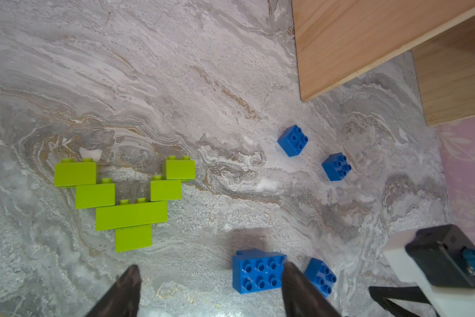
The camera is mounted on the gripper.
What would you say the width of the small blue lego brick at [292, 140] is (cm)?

I'd say 3.7 cm.

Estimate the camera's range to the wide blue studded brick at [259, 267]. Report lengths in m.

0.230 m.

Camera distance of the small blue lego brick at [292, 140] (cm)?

30.1 cm or so.

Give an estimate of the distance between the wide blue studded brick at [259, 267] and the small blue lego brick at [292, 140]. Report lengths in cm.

I'd say 16.5 cm.

